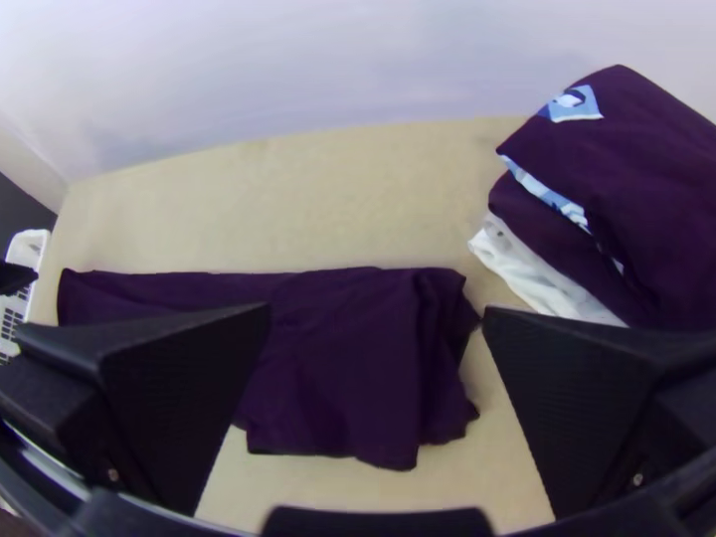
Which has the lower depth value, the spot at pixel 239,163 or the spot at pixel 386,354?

the spot at pixel 386,354

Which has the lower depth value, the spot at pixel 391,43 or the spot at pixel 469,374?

the spot at pixel 469,374

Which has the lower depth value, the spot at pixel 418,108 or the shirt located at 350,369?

the shirt located at 350,369

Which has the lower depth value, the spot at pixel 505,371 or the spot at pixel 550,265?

the spot at pixel 505,371

